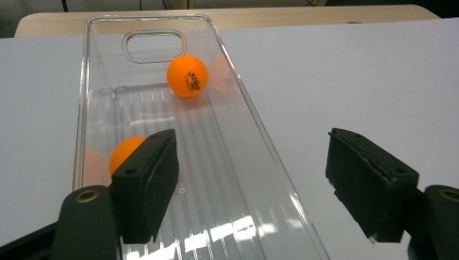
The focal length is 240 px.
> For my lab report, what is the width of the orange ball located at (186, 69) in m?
0.037 meters
